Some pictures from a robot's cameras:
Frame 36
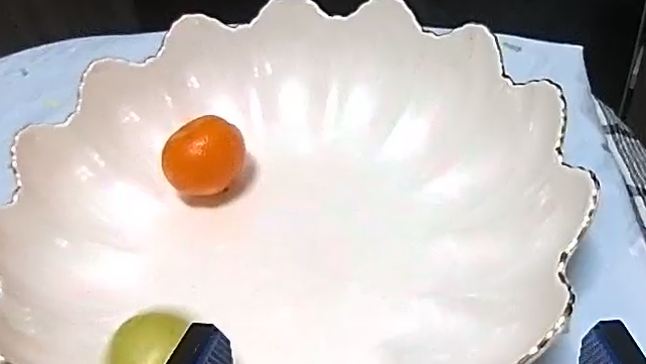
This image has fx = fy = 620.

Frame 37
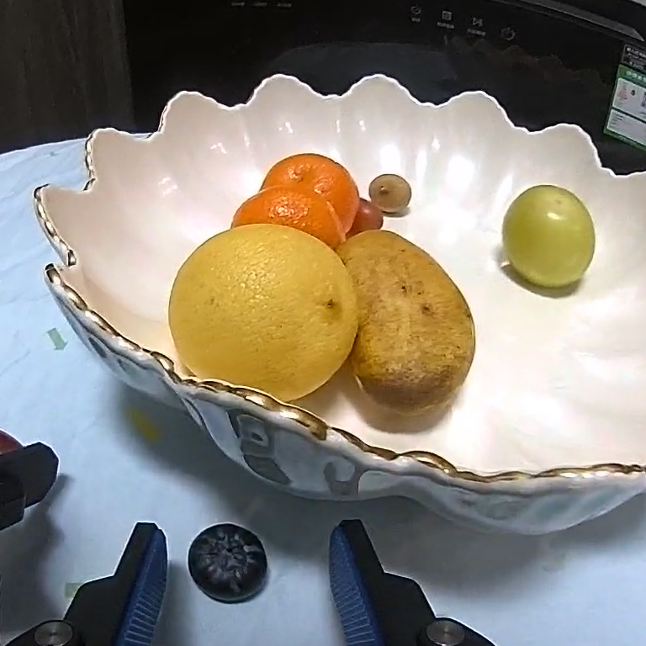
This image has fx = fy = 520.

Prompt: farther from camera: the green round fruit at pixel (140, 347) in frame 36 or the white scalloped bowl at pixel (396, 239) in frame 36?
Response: I'd go with the white scalloped bowl.

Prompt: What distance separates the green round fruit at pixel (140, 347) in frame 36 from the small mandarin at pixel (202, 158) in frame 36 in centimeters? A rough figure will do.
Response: Close to 11 cm.

